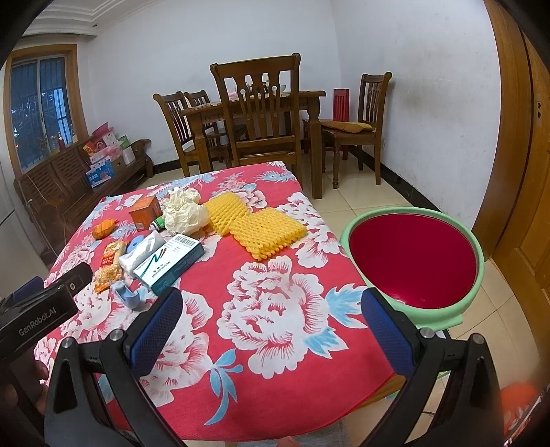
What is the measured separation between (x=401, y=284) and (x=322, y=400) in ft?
1.353

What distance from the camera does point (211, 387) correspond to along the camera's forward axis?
131 millimetres

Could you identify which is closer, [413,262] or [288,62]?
[413,262]

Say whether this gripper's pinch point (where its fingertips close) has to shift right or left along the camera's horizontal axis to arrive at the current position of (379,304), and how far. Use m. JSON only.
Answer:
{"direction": "right", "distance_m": 0.049}

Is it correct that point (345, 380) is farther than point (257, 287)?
No

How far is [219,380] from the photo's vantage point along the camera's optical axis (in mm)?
137

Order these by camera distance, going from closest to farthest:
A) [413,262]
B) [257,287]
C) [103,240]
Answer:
[257,287], [103,240], [413,262]

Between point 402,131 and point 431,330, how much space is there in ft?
5.391

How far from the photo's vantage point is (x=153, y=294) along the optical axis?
21.6 cm

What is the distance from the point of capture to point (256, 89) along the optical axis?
2.770 feet

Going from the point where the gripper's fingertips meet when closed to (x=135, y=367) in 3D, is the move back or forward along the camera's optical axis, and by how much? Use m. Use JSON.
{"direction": "back", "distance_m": 0.077}

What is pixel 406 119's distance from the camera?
3.726ft

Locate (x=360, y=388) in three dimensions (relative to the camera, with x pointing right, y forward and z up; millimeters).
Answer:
(68, 119, -126)

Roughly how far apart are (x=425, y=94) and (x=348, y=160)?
4.072ft

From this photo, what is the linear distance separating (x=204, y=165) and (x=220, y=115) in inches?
13.27

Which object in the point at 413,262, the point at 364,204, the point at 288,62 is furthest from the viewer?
the point at 364,204

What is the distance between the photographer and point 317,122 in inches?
45.14

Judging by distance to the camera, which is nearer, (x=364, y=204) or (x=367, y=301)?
(x=367, y=301)

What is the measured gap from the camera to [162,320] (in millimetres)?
82

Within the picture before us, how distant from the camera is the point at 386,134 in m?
1.443

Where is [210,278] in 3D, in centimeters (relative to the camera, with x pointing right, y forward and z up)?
(-7.4, 23.5, -5.9)

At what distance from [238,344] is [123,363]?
13.4 cm

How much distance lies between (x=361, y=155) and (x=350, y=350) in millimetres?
2073

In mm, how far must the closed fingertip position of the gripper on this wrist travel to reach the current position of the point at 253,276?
107

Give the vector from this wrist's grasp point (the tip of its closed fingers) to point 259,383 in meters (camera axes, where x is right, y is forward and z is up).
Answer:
(-0.012, 0.005, -0.087)

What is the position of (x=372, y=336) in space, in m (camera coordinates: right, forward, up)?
(0.088, 0.155, -0.097)

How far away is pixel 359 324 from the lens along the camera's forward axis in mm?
168
